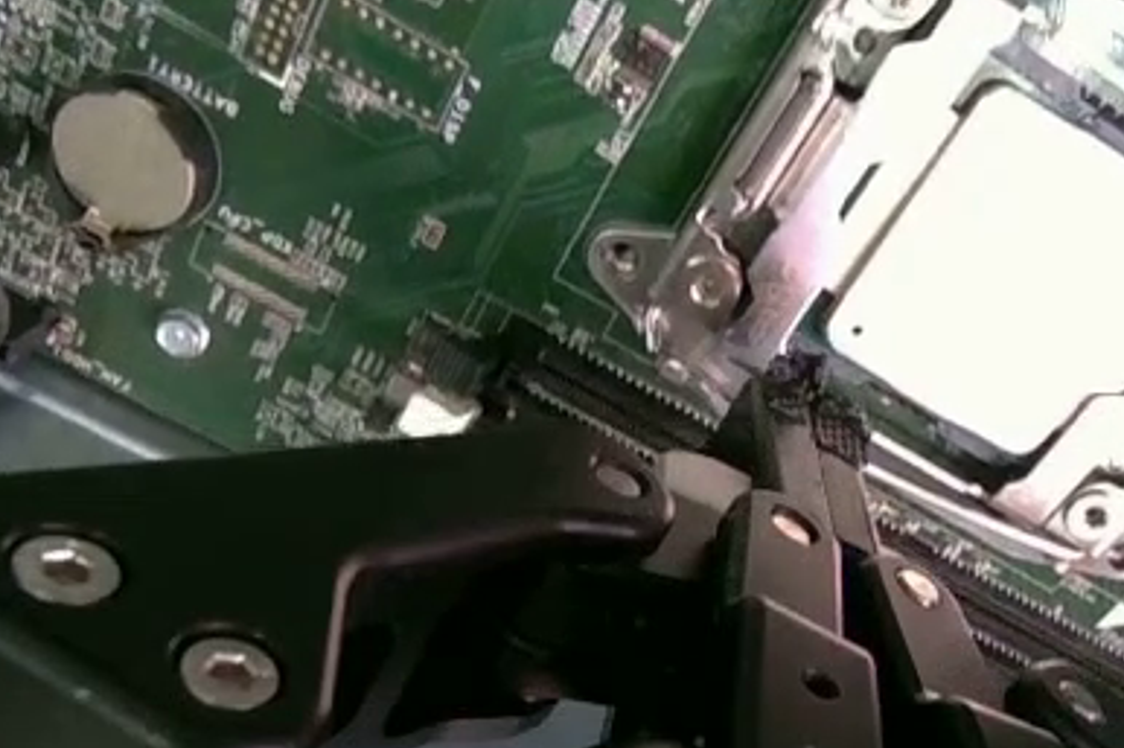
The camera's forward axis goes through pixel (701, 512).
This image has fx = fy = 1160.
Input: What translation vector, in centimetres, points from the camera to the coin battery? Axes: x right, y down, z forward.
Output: (-7.9, -5.0, 15.8)
